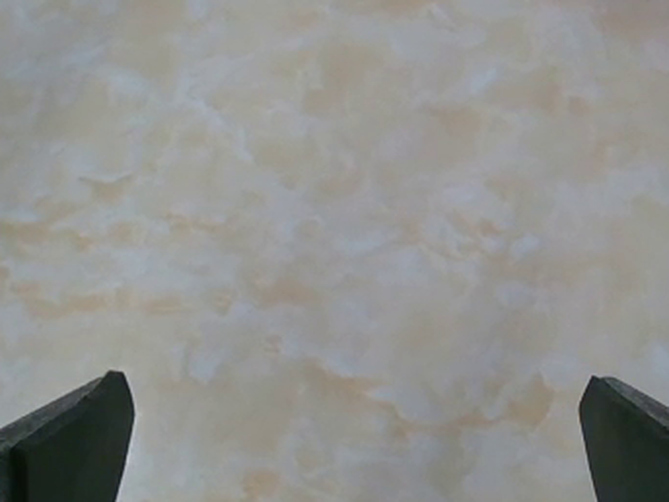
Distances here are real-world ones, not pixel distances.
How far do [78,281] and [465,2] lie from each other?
22.0 centimetres

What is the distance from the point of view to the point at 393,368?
305mm

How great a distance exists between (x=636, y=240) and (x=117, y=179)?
233 millimetres

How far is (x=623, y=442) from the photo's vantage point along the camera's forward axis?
0.124m

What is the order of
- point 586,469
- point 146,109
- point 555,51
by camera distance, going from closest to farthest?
point 586,469
point 555,51
point 146,109

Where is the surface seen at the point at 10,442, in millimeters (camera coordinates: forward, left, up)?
(105, 44, -26)

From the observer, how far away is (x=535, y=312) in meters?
0.302

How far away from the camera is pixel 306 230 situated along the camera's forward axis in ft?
1.097

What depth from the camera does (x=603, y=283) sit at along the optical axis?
30.1 centimetres

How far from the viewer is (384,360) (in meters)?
0.307

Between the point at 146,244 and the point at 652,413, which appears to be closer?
the point at 652,413

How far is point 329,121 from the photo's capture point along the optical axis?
0.352m

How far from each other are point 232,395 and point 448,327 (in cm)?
9.3

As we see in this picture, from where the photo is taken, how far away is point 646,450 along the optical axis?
11.3 cm

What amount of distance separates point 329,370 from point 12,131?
0.203 m

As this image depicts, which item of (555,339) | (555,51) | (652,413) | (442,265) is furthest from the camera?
(555,51)

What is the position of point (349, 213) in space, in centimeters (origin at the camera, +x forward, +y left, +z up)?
(33.4, -0.7, 1.6)

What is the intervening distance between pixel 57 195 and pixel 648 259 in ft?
0.871

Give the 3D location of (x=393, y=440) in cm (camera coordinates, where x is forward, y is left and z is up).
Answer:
(29.4, -2.3, -7.4)

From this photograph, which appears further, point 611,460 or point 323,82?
point 323,82

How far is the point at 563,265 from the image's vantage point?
30.7 cm

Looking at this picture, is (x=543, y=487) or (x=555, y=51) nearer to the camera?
(x=543, y=487)

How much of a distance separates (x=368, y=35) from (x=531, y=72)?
79mm
